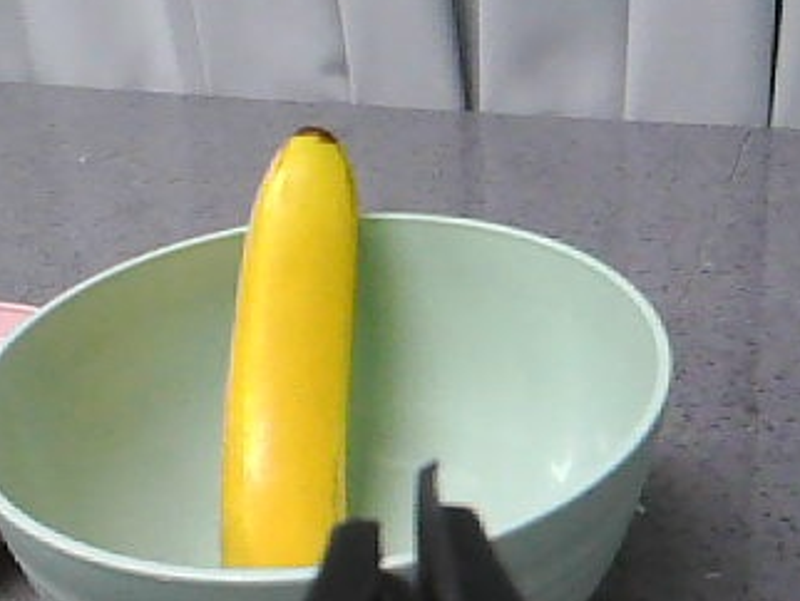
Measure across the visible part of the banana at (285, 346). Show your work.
True size: about 3.8 cm
Edges: (231, 344), (348, 350)
Apparent size = sqrt((348 - 231)^2 + (350 - 344)^2) = 117 px
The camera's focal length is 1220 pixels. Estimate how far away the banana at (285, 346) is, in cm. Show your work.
Distance from the camera = focal length * true size / apparent size = 1220 * 3.8 / 117 = 39.6 cm
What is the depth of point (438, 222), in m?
0.429
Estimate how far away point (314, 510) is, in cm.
36.8
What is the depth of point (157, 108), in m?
0.889
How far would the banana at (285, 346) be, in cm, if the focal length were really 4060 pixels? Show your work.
Distance from the camera = focal length * true size / apparent size = 4060 * 3.8 / 117 = 131.9 cm
